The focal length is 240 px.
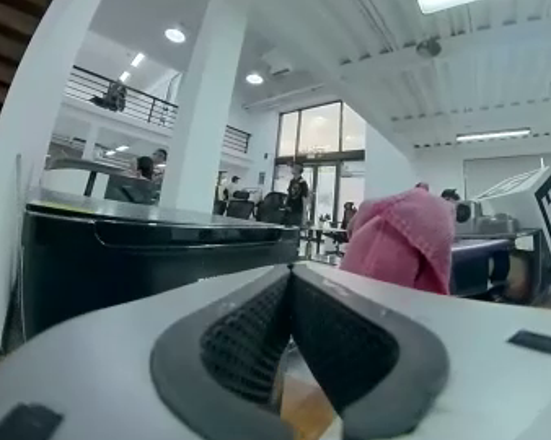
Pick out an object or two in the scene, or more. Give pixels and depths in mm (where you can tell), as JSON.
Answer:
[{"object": "cloth", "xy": [398, 237], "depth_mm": 136}, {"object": "fridge", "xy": [150, 264]}]

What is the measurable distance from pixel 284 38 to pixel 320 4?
1.416ft

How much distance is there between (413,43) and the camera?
1.753 metres

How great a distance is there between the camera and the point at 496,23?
1.207 metres

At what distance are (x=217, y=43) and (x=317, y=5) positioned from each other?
1.064 meters

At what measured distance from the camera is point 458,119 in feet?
10.288

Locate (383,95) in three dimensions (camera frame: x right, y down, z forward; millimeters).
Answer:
(1536, -1671, 2933)

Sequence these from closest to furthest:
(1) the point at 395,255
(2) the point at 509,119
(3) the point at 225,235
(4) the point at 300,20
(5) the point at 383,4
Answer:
1. (1) the point at 395,255
2. (3) the point at 225,235
3. (5) the point at 383,4
4. (4) the point at 300,20
5. (2) the point at 509,119

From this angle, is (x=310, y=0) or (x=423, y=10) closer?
(x=423, y=10)

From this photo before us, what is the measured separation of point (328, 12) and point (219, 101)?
136.2 cm

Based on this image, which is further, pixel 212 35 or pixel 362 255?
pixel 212 35

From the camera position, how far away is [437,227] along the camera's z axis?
0.419 ft

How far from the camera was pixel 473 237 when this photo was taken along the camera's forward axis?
0.602ft

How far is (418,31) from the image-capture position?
1.586 meters

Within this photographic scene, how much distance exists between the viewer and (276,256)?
17.71 inches

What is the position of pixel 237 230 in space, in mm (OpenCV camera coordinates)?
(-56, 17, 371)

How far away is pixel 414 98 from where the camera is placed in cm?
288.4

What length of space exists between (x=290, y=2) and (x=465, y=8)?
4.931 feet
